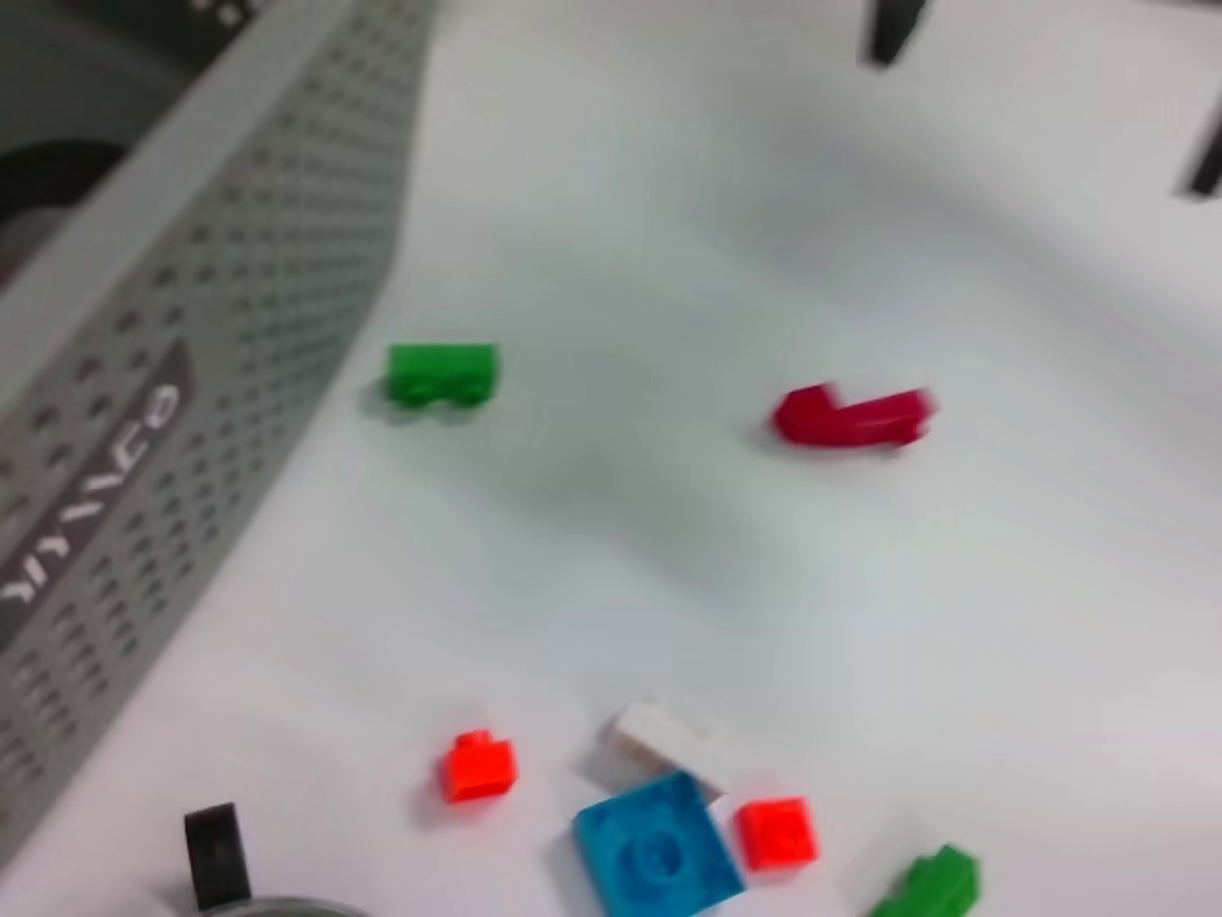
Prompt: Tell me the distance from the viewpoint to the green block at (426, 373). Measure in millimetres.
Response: ~329 mm.

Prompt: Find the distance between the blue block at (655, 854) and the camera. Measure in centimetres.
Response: ~28 cm.

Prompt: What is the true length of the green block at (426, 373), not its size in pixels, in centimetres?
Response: ~3 cm.

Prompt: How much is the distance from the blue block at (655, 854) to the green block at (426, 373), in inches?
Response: ~6 in.

